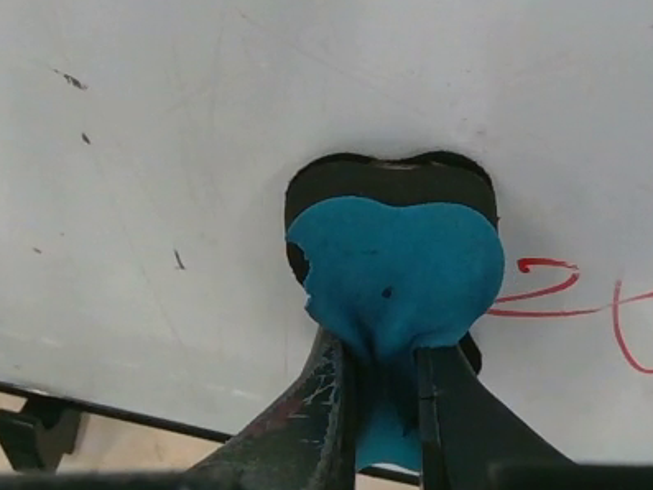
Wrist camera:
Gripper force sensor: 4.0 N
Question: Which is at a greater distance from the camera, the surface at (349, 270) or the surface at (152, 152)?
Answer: the surface at (152, 152)

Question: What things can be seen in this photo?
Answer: There is a whiteboard with red writing and small dark marks, a black and blue eraser, and the dark jaws of a gripper.

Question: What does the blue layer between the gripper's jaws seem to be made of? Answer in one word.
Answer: Felt

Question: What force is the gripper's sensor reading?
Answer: The gripper's force sensor reads 4.0 N.

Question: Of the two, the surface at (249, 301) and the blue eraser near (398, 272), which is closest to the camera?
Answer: the blue eraser near (398, 272)

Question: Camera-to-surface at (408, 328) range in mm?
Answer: around 122 millimeters

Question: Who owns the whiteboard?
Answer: I can't tell from the photo who owns it.

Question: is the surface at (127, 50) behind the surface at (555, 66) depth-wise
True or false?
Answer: true

